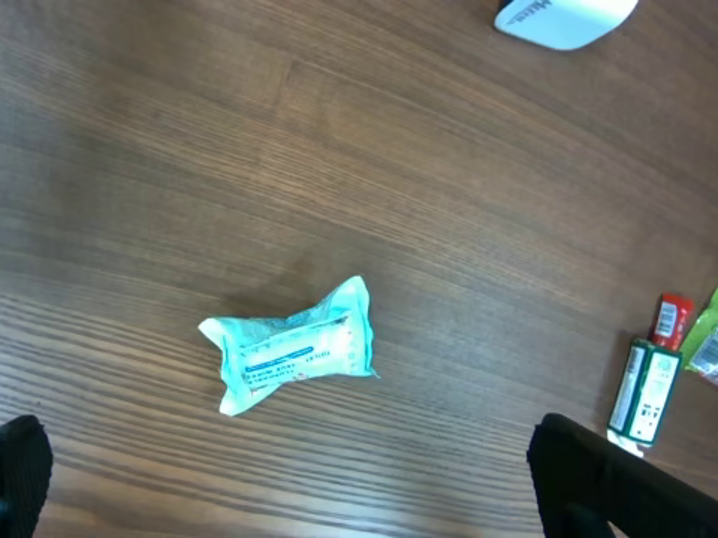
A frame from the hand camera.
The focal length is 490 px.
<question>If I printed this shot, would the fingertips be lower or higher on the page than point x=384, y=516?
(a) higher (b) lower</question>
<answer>(a)</answer>
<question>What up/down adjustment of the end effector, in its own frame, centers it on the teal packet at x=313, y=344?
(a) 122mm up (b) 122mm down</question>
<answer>(b)</answer>
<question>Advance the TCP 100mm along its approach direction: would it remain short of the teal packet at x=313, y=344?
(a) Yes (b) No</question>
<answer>(a)</answer>
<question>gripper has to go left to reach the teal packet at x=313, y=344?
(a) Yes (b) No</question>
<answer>(b)</answer>
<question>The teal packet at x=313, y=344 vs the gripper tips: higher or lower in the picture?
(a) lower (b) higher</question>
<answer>(b)</answer>
